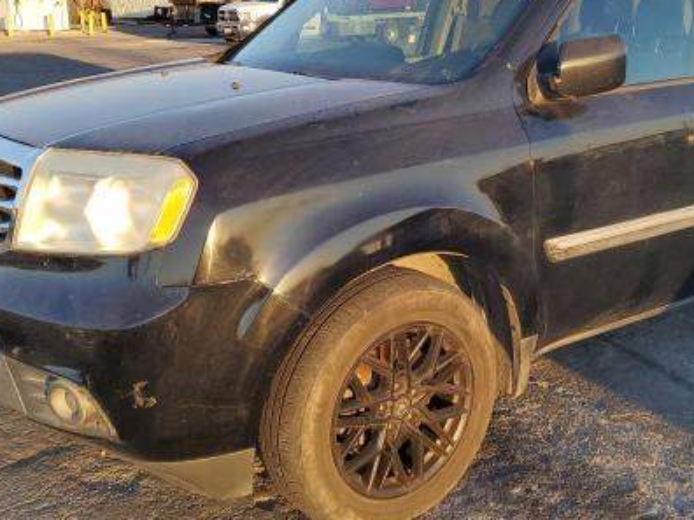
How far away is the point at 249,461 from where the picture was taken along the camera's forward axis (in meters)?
2.39

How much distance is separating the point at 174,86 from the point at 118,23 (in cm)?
4300

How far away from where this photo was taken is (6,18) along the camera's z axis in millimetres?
32764

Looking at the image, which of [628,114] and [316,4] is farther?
[316,4]

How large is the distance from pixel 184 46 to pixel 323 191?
24.8 metres

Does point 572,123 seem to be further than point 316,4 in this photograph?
No

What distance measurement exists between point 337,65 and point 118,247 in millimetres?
1273

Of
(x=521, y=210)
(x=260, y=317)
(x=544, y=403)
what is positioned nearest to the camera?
(x=260, y=317)

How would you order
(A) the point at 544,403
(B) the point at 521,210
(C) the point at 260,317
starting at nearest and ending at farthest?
1. (C) the point at 260,317
2. (B) the point at 521,210
3. (A) the point at 544,403

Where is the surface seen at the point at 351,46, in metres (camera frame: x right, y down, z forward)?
(0.02, -0.84, 3.28)

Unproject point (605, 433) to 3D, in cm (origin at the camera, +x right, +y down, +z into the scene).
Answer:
(98, 66, 315)

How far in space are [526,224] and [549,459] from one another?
2.90 ft

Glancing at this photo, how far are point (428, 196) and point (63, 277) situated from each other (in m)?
1.01

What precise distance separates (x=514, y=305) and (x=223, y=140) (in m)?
1.12

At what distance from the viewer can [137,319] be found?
2160mm

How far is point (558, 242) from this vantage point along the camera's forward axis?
2812 millimetres

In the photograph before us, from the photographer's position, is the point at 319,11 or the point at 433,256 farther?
the point at 319,11

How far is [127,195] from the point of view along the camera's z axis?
2239 mm

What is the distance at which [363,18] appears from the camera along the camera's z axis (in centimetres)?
342

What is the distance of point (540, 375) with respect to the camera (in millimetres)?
3659

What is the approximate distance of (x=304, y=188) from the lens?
90.0 inches

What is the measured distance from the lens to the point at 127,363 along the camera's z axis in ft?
7.17

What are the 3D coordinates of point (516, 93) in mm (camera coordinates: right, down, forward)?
(551, -543, 2694)
